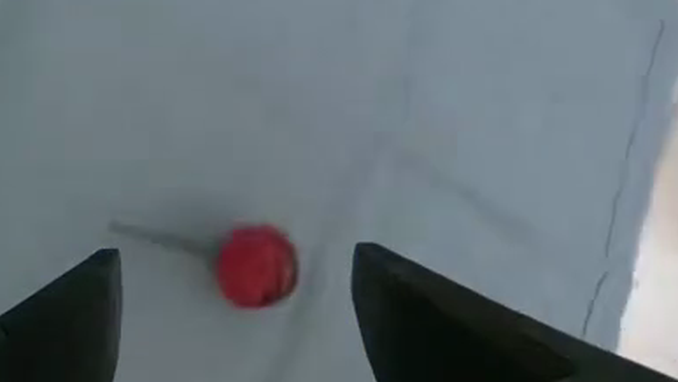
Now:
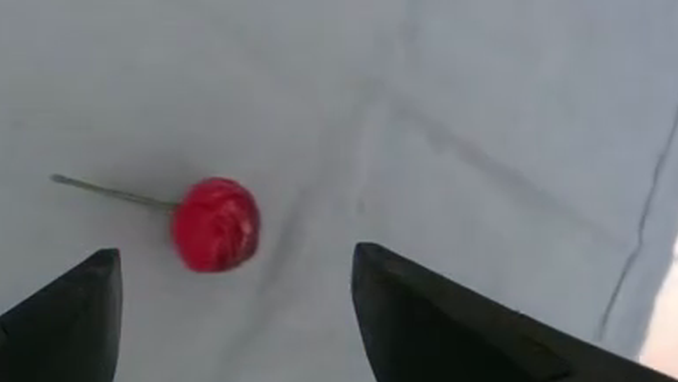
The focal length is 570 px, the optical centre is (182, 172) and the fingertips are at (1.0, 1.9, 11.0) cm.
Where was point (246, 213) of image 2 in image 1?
[284, 253]
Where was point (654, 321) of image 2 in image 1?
[621, 336]
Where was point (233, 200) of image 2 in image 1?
[273, 243]
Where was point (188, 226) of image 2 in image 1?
[231, 268]
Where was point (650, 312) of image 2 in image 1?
[618, 329]
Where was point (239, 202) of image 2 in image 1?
[277, 244]
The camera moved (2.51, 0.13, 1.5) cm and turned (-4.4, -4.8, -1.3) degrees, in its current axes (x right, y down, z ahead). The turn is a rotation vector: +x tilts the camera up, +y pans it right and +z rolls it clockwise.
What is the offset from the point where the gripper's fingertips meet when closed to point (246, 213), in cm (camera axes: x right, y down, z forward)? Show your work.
In image 1: (284, 253)
Lens distortion: small
With the camera's turn undone = (284, 253) rotated by (4.4, 4.8, 1.3) degrees = (332, 213)
Disparity in x = 332 - 246 = 86 px
Pixels from centre = 332 - 182 = 150 px
Depth = (focal length * move right - pixels from centre * move ahead) / disparity = (570 * 2.51 - 150 * 1.5) / 86 = (1430.7 - 225) / 86 = 1205.7 / 86 = 14.0 cm
Right of the camera = (x - centre x) * depth / focal length = (246 - 182) * 14.0 / 570 = 1.6 cm
Down from the camera = (y - centre y) * depth / focal length = (213 - 172) * 14.0 / 570 = 1.0 cm
From the fingertips = (right, down, depth) - fingertips = (1.6, 1.0, 14.0) - (1.0, 1.9, 11.0) = (0.6, -0.9, 3.0) cm
Between the fingers? no
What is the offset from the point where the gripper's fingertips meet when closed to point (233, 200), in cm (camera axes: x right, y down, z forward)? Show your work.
In image 1: (273, 243)
Lens distortion: small
With the camera's turn undone = (273, 243) rotated by (4.4, 4.8, 1.3) degrees = (321, 202)
Disparity in x = 321 - 233 = 88 px
Pixels from centre = 321 - 182 = 139 px
Depth = (focal length * move right - pixels from centre * move ahead) / disparity = (570 * 2.51 - 139 * 1.5) / 88 = (1430.7 - 208.5) / 88 = 1222.2 / 88 = 13.9 cm
Right of the camera = (x - centre x) * depth / focal length = (233 - 182) * 13.9 / 570 = 1.2 cm
Down from the camera = (y - centre y) * depth / focal length = (200 - 172) * 13.9 / 570 = 0.7 cm
From the fingertips = (right, down, depth) - fingertips = (1.2, 0.7, 13.9) - (1.0, 1.9, 11.0) = (0.2, -1.2, 2.9) cm
Between the fingers? no
